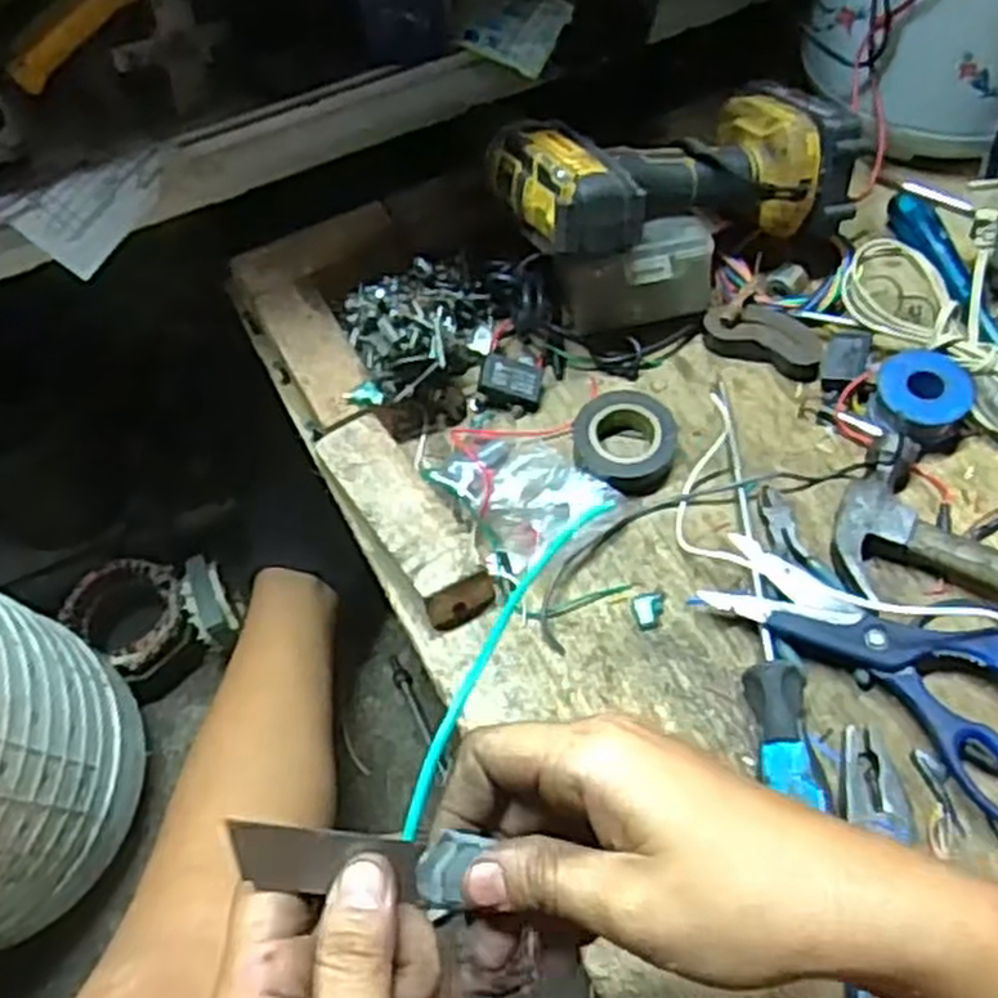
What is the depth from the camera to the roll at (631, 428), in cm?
56.5
